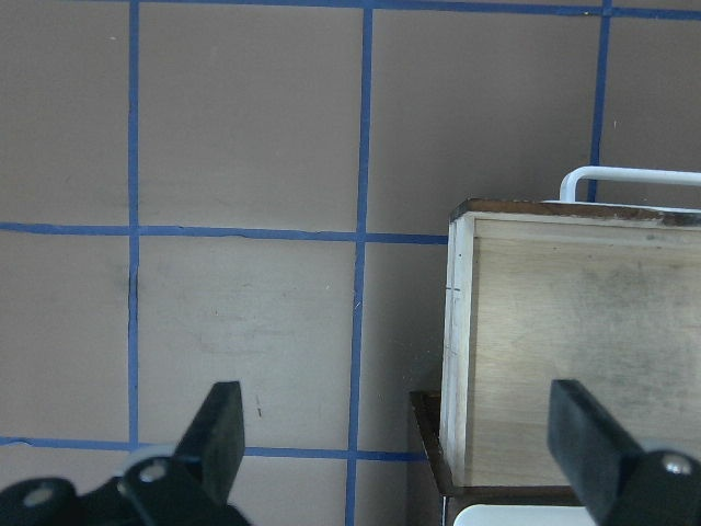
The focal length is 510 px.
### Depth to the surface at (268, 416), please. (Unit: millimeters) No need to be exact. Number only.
543

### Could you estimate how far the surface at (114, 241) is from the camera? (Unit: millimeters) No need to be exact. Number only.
538

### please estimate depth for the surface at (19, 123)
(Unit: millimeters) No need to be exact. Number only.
535

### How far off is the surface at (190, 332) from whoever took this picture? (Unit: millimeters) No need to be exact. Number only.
540

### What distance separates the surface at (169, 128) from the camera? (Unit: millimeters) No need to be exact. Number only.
534

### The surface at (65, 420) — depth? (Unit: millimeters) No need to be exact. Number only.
544

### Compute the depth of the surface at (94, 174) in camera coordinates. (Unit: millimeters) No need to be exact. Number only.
536

